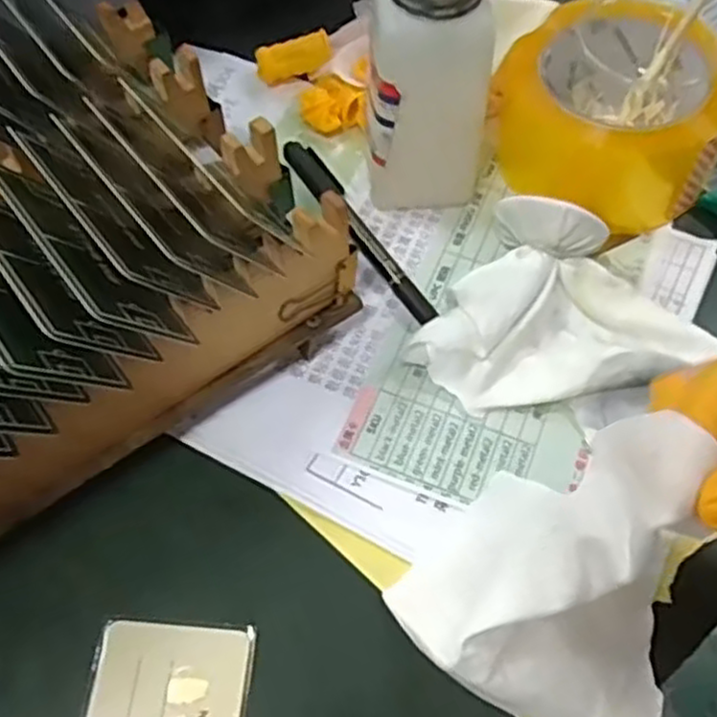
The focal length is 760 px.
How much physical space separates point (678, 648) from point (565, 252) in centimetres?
17.1

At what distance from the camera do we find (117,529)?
0.304 metres

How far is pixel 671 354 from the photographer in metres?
0.322

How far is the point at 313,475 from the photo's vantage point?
1.032ft

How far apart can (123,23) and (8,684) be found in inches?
11.37

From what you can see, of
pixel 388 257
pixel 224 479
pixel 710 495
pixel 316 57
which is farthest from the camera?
pixel 316 57

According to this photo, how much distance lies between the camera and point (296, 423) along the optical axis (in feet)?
1.073

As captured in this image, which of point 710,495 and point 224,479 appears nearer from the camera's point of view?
point 710,495

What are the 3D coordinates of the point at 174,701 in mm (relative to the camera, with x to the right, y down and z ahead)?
(-66, 123, 272)

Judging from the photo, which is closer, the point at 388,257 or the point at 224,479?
the point at 224,479

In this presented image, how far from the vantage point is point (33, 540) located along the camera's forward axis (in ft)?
0.984

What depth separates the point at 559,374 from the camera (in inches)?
12.81

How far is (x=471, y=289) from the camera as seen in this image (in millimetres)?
331

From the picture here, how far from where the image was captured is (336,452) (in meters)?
0.320

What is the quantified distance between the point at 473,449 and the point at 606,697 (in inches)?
4.14

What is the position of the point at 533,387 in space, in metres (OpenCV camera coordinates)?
(0.075, 0.013, 0.326)

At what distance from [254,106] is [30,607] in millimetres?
282

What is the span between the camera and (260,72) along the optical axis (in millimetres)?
430

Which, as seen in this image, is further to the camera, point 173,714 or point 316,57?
point 316,57

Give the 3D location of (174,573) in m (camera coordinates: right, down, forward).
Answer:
(-0.072, 0.084, 0.297)

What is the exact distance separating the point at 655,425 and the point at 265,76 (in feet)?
0.994

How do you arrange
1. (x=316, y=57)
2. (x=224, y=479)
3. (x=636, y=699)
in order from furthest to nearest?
(x=316, y=57) → (x=224, y=479) → (x=636, y=699)

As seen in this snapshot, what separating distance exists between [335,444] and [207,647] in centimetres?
9.4
